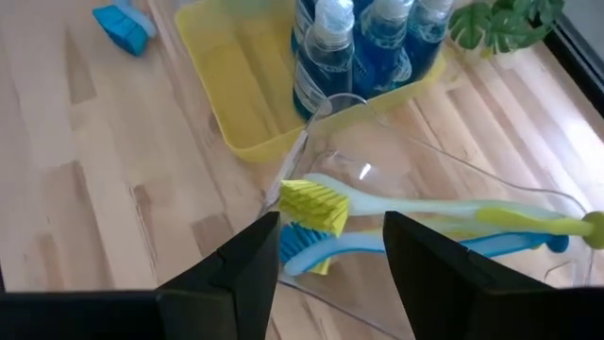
Query: If the picture were mirrored vertically, on which side of the blue dish brush at column 128, row 27 would the plant at column 492, row 24 show up, right or left?
Result: right
Query: Would turning the camera left swing it away from or toward the plant at column 492, row 24?
Result: away from
